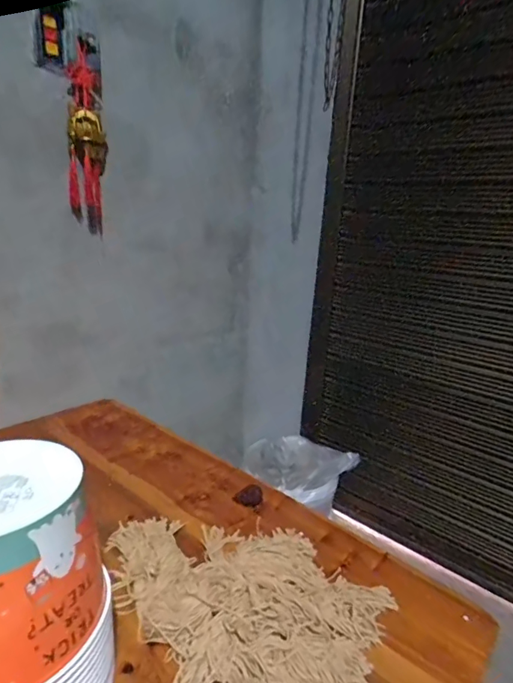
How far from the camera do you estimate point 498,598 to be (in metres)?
1.341

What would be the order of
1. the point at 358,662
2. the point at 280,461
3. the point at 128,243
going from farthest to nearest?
the point at 280,461 → the point at 128,243 → the point at 358,662

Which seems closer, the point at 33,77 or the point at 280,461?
the point at 33,77

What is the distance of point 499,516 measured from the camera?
1258 mm

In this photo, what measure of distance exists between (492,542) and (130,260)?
1322 millimetres

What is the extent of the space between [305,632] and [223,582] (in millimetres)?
102

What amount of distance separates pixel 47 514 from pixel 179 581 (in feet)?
0.782

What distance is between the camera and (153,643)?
1.478 feet

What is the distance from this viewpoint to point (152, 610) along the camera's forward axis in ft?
1.534

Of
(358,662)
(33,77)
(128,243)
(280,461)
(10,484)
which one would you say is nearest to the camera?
(10,484)

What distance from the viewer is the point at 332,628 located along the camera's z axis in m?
0.465

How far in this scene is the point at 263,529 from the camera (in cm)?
62.0

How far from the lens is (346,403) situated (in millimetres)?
1471

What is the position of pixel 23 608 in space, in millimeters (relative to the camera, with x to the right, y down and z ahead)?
(-165, 189, 305)

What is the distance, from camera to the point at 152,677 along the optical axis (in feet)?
1.384

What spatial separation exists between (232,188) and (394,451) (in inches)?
37.67

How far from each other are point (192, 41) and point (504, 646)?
5.529ft

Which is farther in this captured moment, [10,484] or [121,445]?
[121,445]

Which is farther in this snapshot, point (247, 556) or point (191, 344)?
point (191, 344)

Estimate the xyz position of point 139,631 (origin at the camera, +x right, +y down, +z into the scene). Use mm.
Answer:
(-125, 310, 462)

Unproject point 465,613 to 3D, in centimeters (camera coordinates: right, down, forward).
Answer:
(24.5, 32.0, 50.7)

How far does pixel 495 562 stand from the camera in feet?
4.349

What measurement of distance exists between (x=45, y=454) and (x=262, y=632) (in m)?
0.280
